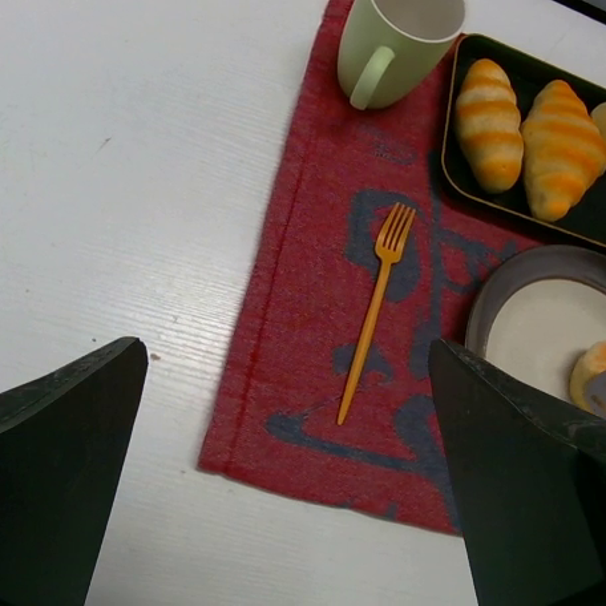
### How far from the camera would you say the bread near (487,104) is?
Looks like 17.4 inches.

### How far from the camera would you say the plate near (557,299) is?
Looks like 17.3 inches.

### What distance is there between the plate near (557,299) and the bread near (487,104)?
It comes to 7.0 inches.

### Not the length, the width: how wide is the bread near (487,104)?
Around 2.2 inches, I'd say.

